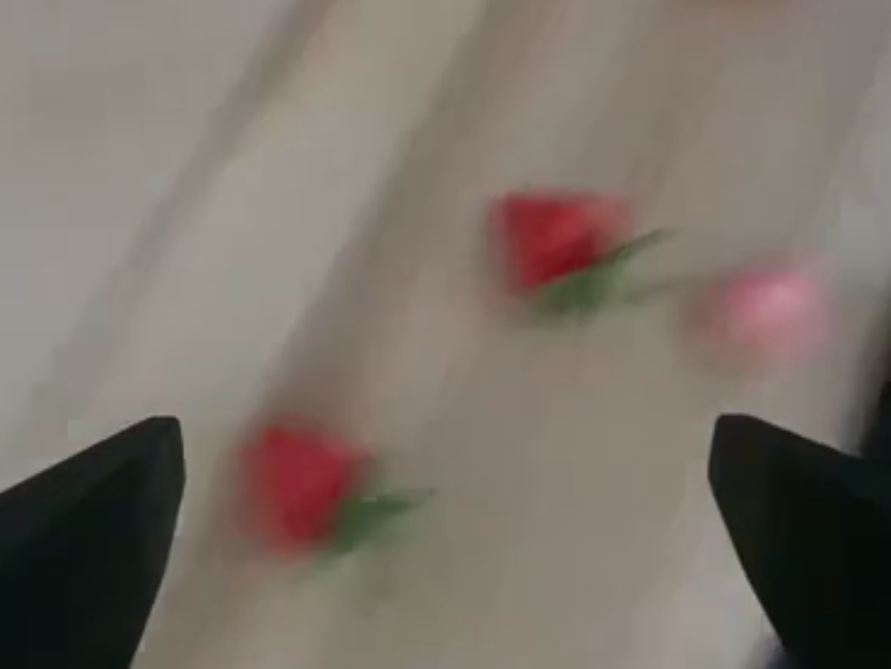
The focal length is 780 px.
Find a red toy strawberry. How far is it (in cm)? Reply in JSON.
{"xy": [319, 508], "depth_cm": 19.7}
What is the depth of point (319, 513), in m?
0.198
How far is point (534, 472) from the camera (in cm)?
23.1
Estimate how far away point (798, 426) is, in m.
0.259
